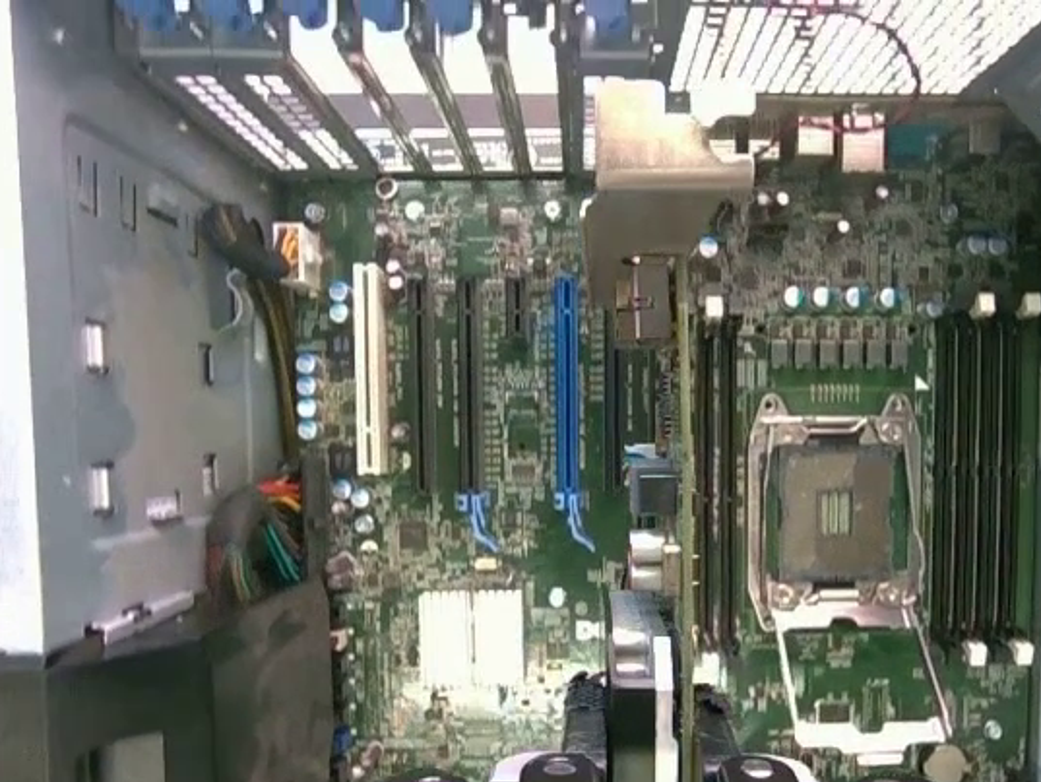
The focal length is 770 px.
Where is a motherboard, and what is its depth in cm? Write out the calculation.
Position in the image: (489, 418)
Edges: (328, 456), (1032, 466)
Size in the image = sqrt((1032 - 328)^2 + (466 - 456)^2) = 704 px
True size: about 30.5 cm
Depth = focal length * true size / size in the image = 770 * 30.5 / 704 = 33.4 cm
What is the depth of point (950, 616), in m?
0.34
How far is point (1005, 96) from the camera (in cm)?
27.6
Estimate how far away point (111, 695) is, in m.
0.19
